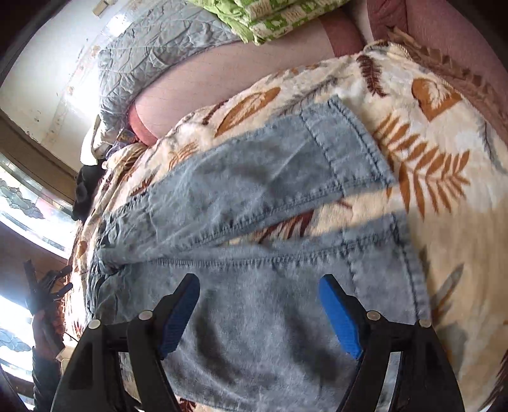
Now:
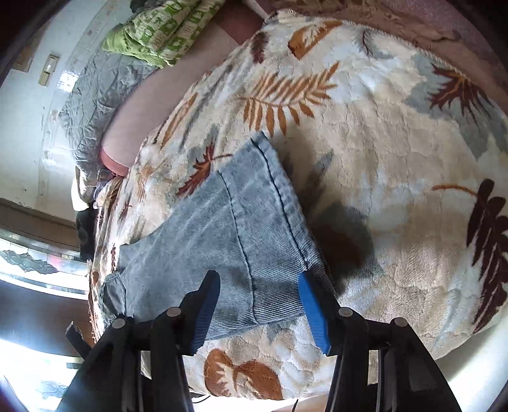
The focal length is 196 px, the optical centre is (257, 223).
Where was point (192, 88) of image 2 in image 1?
[268, 79]
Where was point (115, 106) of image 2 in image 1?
[168, 64]
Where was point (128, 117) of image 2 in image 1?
[179, 82]
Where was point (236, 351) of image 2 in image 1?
out of view
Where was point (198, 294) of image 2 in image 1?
on the gripper
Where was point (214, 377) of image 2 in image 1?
out of view
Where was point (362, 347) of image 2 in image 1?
on the gripper
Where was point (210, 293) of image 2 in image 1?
on the gripper
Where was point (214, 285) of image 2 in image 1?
on the gripper
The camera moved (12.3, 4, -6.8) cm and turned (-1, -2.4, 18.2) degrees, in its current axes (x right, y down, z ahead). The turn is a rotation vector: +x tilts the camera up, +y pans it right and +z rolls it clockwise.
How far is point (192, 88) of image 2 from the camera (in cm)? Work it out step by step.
Match in image 1: (268, 79)
Lens distortion: too large to triangulate
Estimated depth ≈ 45.7 cm
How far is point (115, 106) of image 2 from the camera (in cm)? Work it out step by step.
Match in image 1: (168, 64)
Lens distortion: too large to triangulate
Estimated depth ≈ 44.8 cm
